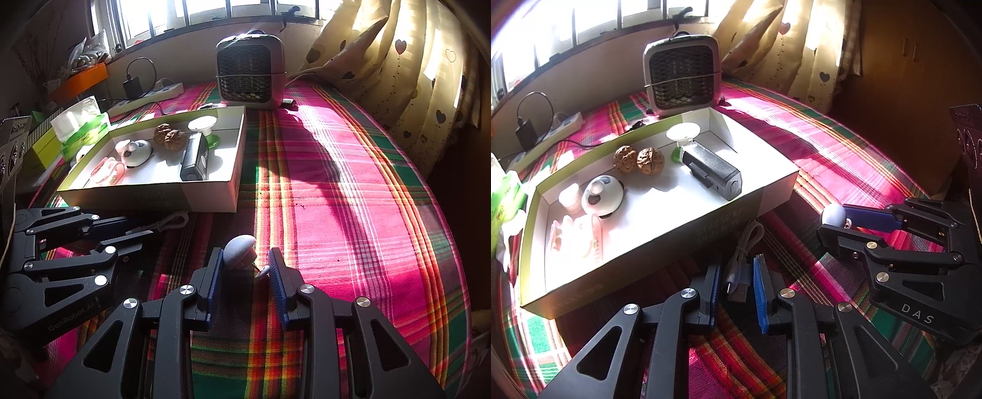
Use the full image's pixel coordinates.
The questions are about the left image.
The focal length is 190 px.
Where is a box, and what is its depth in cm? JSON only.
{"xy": [154, 196], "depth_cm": 14.6}
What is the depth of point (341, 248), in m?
0.13
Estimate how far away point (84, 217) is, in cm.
11.3
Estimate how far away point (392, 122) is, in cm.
44.1
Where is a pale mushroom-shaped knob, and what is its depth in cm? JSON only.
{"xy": [239, 247], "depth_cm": 10.9}
